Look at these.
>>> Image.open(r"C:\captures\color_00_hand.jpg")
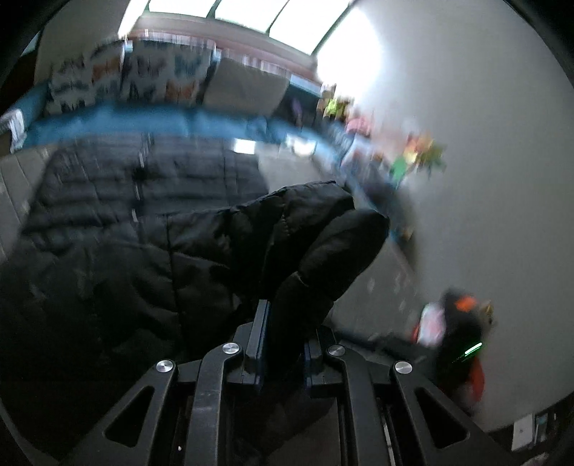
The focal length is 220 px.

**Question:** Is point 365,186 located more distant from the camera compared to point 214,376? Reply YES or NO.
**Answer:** YES

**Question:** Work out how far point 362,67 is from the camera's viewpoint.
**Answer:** about 1.40 m

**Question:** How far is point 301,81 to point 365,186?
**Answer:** about 1.37 m

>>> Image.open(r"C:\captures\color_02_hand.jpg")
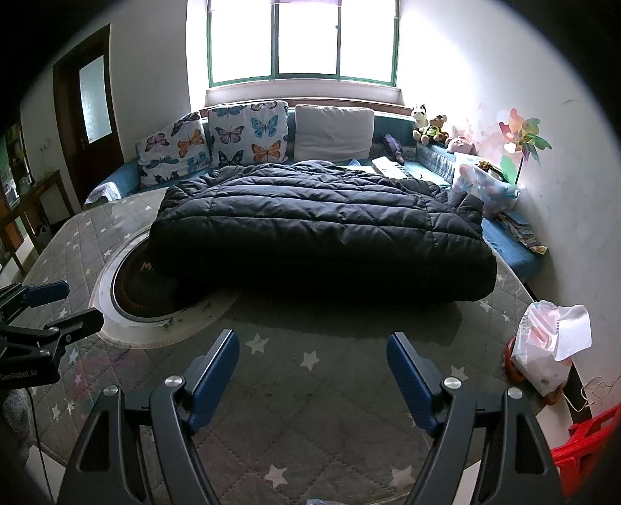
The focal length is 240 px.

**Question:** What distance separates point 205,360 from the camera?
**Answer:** about 0.09 m

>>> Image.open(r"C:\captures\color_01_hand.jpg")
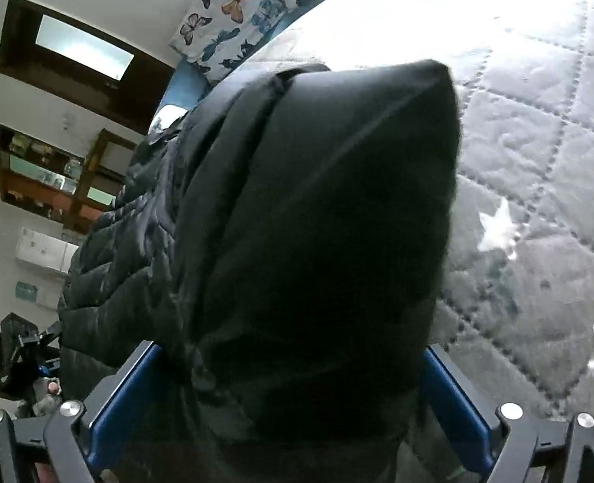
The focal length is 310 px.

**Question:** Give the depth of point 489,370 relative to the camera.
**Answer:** about 0.08 m

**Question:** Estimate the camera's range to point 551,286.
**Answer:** about 0.07 m

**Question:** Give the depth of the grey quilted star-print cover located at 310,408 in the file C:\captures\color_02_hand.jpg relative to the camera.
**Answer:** about 0.19 m

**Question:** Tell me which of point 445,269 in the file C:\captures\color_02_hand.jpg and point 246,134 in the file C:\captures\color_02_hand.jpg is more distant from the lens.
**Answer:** point 246,134 in the file C:\captures\color_02_hand.jpg

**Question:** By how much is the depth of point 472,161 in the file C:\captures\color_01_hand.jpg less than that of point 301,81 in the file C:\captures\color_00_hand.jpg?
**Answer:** 1.64 m

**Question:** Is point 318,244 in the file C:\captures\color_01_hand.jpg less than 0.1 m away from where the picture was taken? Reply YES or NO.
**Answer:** YES

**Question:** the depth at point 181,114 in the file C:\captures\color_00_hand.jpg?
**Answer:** about 1.23 m

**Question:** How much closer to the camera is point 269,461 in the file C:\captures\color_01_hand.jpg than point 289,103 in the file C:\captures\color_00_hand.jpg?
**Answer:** 1.57 m

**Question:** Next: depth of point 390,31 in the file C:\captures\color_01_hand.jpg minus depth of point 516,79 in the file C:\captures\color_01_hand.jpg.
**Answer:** about 0.07 m

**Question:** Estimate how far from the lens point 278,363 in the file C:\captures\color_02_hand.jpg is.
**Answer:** about 0.23 m

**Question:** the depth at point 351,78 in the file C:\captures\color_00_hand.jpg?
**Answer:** about 1.52 m

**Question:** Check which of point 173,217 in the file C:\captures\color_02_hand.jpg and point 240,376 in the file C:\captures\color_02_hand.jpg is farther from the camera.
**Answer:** point 173,217 in the file C:\captures\color_02_hand.jpg

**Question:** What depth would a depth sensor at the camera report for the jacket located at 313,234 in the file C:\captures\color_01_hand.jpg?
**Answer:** about 0.08 m

